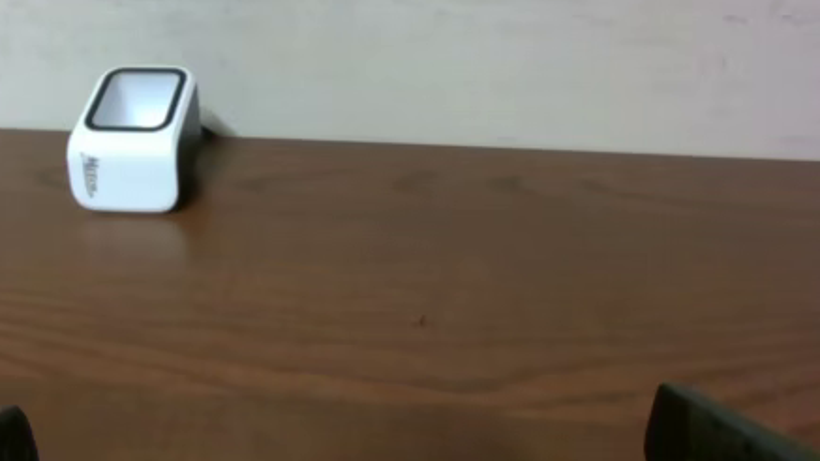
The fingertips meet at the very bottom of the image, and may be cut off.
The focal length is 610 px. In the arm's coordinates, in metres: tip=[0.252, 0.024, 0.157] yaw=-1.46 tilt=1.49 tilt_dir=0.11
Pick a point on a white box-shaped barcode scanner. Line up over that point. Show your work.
White box-shaped barcode scanner: at (137, 132)
Spot straight below the gripper: below the image
Gap right in the image ≈ -0.147 m
Gap up in the image ≈ 0.375 m
Image right, in the arm's axes = (cos(yaw), sin(yaw)) = (cos(-1.46), sin(-1.46)) = (0.111, -0.994)
Image up, in the arm's axes = (-sin(yaw), cos(yaw)) = (0.994, 0.111)
Move = gap right × image right + gap up × image up = -0.147 × (0.111, -0.994) + 0.375 × (0.994, 0.111) = (0.356, 0.188) m
New position = tip + move = (0.252, 0.024) + (0.356, 0.188) = (0.608, 0.212) m
Length of the move = √(0.356² + 0.188²) = 0.403 m
Already lined up (within 0.02 m)? 0.403 ≥ 0.02, so no
